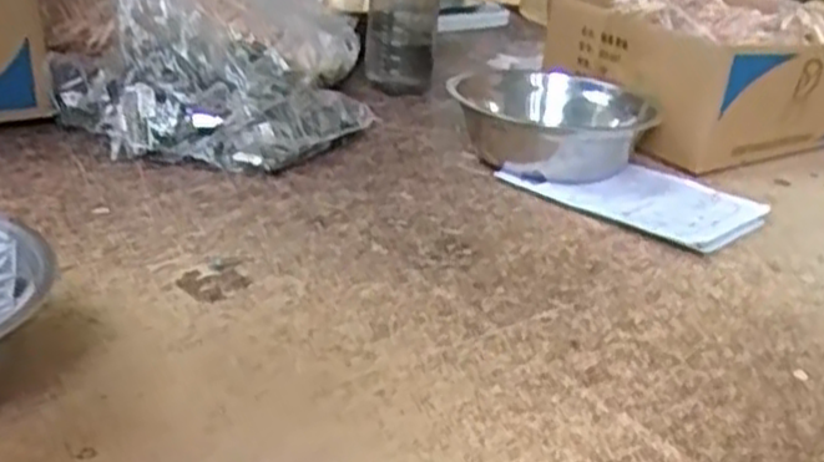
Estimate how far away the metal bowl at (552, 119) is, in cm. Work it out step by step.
Edge pixels: (446, 82), (658, 121)
Actual size ≈ 21.9 cm
Apparent size = √((658 − 446)² + (121 − 82)²) = 216 px
Focal length ≈ 880 px
Distance = focal length × actual size / apparent size = 880 × 21.9 / 216 = 89.2 cm
